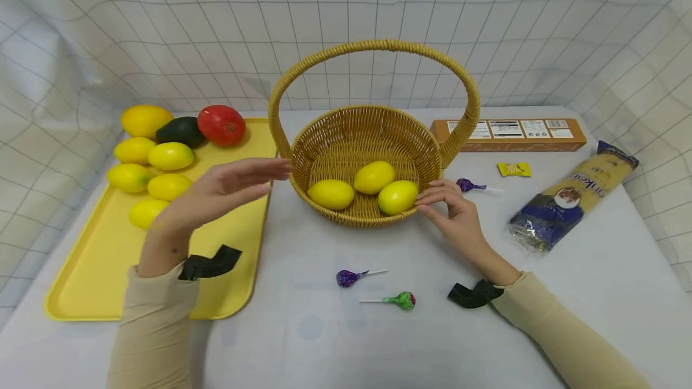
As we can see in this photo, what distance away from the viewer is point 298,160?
45.6 cm

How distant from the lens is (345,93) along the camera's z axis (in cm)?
55.0

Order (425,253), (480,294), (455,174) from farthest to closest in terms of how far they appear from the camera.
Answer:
(455,174) > (425,253) > (480,294)

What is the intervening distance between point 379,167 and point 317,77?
0.245m

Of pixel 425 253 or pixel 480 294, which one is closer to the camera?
pixel 480 294

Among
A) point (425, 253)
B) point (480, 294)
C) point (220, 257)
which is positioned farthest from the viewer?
point (425, 253)

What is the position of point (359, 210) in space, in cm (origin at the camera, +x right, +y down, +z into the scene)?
(0.4, 3.0, 44.4)

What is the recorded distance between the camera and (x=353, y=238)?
1.425ft

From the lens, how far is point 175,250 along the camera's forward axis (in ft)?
0.940

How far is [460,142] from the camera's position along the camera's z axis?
349 mm

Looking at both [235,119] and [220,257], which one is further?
[235,119]

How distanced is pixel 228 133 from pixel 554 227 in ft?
1.928

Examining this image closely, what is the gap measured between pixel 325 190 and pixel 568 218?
39.2 centimetres

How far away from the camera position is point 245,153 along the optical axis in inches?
20.83

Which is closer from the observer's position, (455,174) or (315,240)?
(315,240)

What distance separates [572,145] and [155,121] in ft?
2.631

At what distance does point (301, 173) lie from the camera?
476mm

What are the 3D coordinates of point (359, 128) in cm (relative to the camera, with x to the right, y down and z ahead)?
(0.5, -14.6, 51.2)

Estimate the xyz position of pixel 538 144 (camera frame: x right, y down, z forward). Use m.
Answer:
(0.351, -0.109, 0.500)

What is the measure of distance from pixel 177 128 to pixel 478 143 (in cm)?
58.3

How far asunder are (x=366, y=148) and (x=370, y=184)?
110 mm

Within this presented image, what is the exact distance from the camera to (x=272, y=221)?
0.449 meters

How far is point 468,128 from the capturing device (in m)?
0.329
